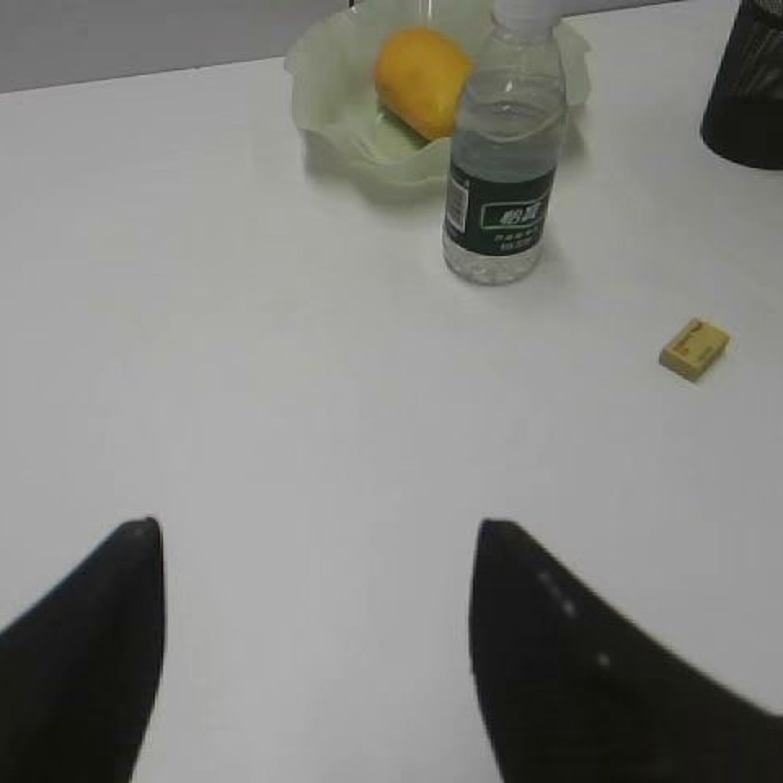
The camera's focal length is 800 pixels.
[request] Reading the picture like a line of English text, which of the yellow eraser at x=700, y=341 or the bottle at x=509, y=131 would you reach last?
[reply] The yellow eraser.
[request] From the camera's view, which side of the bottle at x=509, y=131, left or right, is nearer to the gripper?
[reply] Left.
